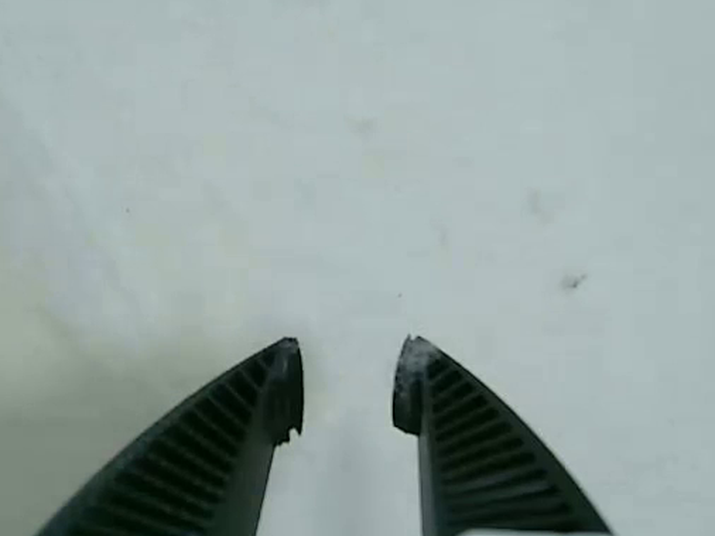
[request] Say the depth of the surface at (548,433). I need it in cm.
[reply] 16.9
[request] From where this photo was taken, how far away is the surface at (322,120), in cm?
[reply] 16.4
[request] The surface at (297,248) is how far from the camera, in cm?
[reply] 15.8
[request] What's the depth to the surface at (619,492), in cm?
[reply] 17.3
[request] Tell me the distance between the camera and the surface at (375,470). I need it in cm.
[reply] 15.5
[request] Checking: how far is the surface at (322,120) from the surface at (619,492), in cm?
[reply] 12.8
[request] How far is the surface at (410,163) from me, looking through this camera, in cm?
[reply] 16.9
